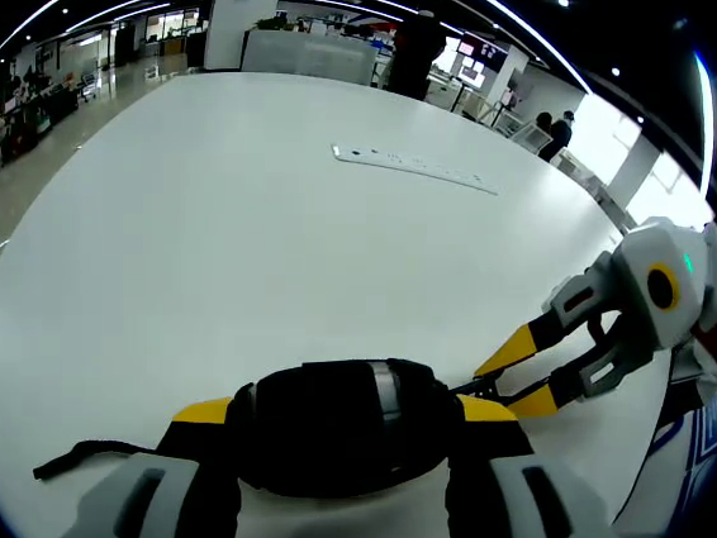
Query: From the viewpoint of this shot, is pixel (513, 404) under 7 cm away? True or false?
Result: false
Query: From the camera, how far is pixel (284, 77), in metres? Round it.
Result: 0.66
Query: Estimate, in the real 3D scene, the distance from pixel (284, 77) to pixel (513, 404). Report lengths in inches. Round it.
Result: 36
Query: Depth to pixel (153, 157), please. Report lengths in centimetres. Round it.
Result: 25
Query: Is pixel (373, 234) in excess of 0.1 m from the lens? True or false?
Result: true
